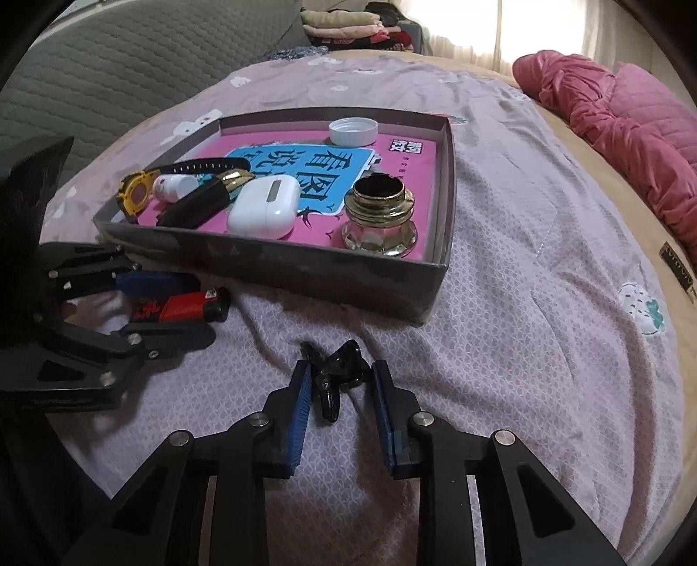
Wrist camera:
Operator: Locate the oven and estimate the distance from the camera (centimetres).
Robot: No oven in view
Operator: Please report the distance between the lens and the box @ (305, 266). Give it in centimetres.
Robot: 12.3
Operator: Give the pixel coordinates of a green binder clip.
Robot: Not in the image
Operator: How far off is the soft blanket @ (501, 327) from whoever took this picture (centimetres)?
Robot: 12.1
